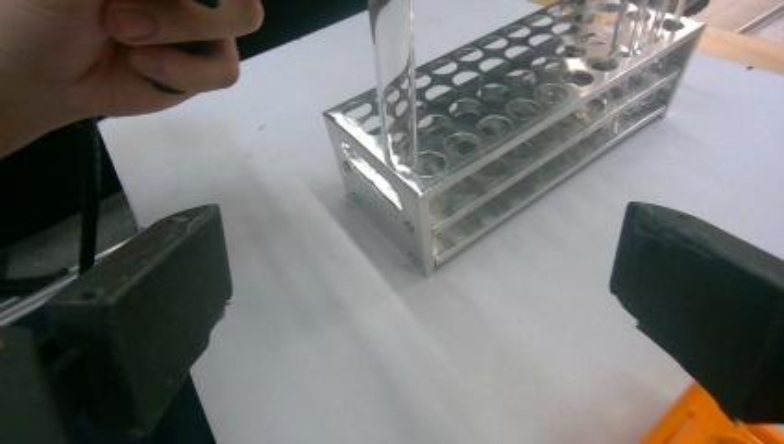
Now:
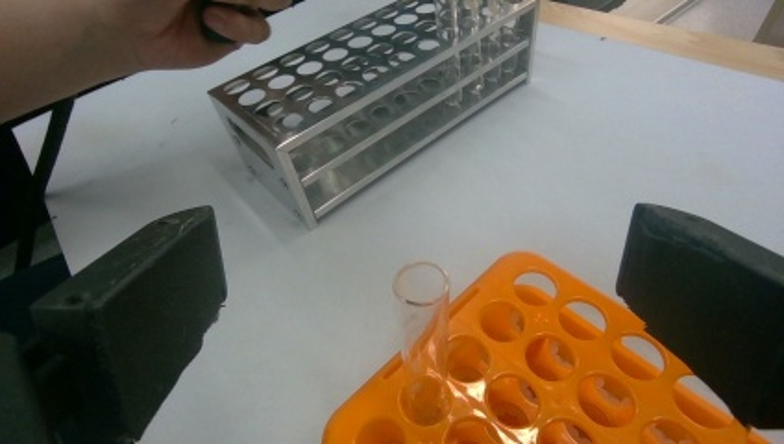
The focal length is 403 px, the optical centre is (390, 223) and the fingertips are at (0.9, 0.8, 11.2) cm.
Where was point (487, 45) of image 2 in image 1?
[635, 77]
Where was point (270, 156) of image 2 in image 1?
[402, 198]
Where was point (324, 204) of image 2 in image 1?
[447, 250]
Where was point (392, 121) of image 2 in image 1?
[529, 164]
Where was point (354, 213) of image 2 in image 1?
[476, 262]
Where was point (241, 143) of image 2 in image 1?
[353, 170]
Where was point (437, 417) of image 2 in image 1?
out of view
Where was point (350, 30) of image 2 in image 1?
[476, 48]
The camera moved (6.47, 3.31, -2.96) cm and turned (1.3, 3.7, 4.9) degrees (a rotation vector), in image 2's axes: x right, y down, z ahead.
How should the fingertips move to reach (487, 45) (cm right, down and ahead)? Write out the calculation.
Same point in image 1: (635, 77)
Lens distortion: small
With the camera's turn undone = (635, 77) rotated by (-1.3, -3.7, -4.9) degrees = (587, 74)
Parallax in x = 587 - 487 = 100 px
Pixels from centre = 587 - 390 = 197 px
Depth = (focal length * move right - pixels from centre * move ahead) / parallax = (403 * 6.47 - 197 * (-2.96)) / 100 = (2607.41 - (-583.12)) / 100 = 3190.53 / 100 = 31.9 cm
Right of the camera = (x - centre x) * depth / focal length = (487 - 390) * 31.9 / 403 = 7.7 cm
Down from the camera = (y - centre y) * depth / focal length = (45 - 223) * 31.9 / 403 = -14.1 cm
From the fingertips = (right, down, depth) - fingertips = (7.7, -14.1, 31.9) - (0.9, 0.8, 11.2) = (6.8, -14.9, 20.7) cm
Would the fingertips close on that exact spot? no
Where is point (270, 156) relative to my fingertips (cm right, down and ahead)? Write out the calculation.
Same point in image 1: (402, 198)
Lens distortion: small
With the camera's turn undone = (402, 198) rotated by (-1.3, -3.7, -4.9) degrees = (374, 207)
Parallax in x = 374 - 270 = 104 px
Pixels from centre = 374 - 390 = -16 px
Depth = (focal length * move right - pixels from centre * move ahead) / parallax = (403 * 6.47 - (-16) * (-2.96)) / 104 = (2607.41 - 47.36) / 104 = 2560.05 / 104 = 24.6 cm
Right of the camera = (x - centre x) * depth / focal length = (270 - 390) * 24.6 / 403 = -7.3 cm
Down from the camera = (y - centre y) * depth / focal length = (156 - 223) * 24.6 / 403 = -4.1 cm
From the fingertips = (right, down, depth) - fingertips = (-7.3, -4.1, 24.6) - (0.9, 0.8, 11.2) = (-8.2, -4.9, 13.4) cm
Would the fingertips close on that exact spot? no
